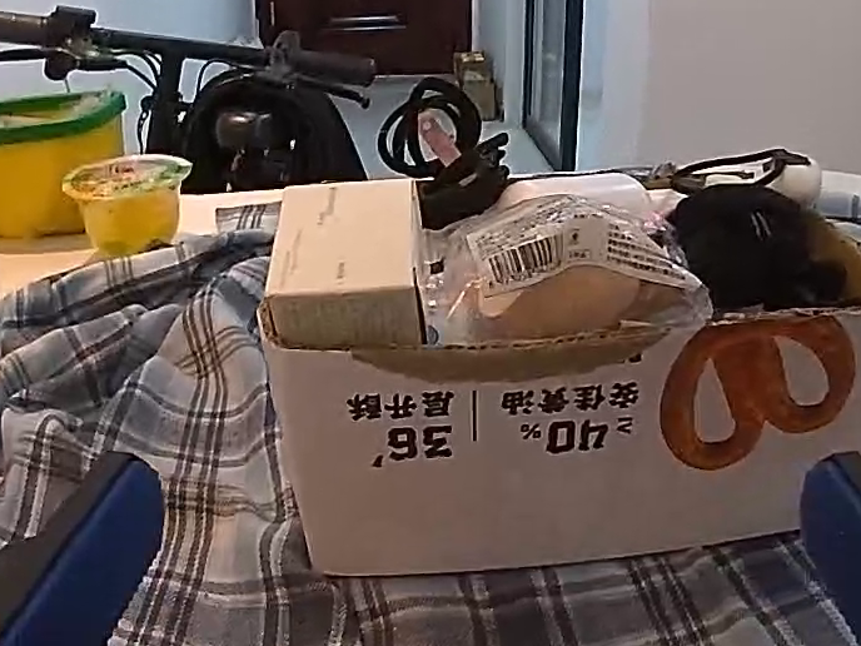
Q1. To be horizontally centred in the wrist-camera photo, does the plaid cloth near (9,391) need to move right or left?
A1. right

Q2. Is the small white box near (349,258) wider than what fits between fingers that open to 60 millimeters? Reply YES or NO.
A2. NO

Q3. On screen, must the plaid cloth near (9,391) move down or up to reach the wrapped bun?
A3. up

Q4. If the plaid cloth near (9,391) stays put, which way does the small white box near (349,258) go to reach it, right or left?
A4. left

